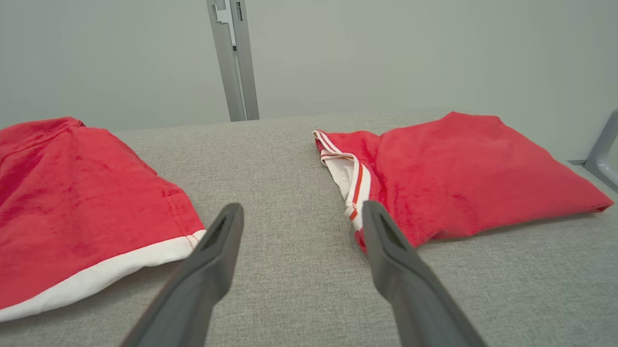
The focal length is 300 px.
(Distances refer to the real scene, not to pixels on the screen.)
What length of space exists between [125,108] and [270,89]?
358 millimetres

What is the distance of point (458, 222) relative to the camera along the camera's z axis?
22.8 cm

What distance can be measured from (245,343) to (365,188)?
0.137 m

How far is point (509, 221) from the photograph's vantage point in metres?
0.234

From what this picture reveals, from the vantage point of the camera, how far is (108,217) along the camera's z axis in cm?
22.0

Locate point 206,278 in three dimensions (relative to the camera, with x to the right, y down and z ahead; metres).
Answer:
(-0.027, 0.027, 0.075)

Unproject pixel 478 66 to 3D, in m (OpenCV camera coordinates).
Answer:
(0.401, -0.254, 0.735)

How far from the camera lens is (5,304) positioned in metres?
0.171

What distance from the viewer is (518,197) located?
0.246 metres

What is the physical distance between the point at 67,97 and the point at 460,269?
34.10 inches

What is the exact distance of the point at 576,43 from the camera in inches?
27.97

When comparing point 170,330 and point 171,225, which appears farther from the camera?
point 171,225

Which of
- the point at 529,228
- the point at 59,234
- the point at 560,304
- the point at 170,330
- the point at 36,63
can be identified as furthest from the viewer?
the point at 36,63

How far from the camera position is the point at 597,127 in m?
0.838

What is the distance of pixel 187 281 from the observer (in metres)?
0.071

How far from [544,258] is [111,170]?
354mm

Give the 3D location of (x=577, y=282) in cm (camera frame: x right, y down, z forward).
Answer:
(18.5, 7.5, 20.6)

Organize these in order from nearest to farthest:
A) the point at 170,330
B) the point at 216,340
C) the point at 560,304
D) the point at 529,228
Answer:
the point at 170,330 → the point at 216,340 → the point at 560,304 → the point at 529,228

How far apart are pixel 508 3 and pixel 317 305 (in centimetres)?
77.7

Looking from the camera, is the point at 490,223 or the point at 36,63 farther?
the point at 36,63

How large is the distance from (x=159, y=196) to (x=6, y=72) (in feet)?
2.425

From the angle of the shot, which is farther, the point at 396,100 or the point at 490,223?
the point at 396,100

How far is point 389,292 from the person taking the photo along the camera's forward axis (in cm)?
8.1
